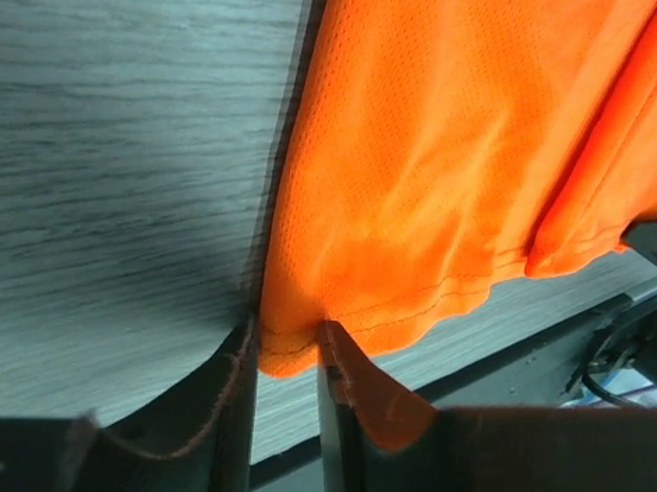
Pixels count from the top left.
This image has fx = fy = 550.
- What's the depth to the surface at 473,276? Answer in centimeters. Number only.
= 19.6
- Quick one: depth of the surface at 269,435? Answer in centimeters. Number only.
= 19.4
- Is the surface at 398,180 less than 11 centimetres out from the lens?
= No
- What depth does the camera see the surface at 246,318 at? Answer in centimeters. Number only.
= 13.9
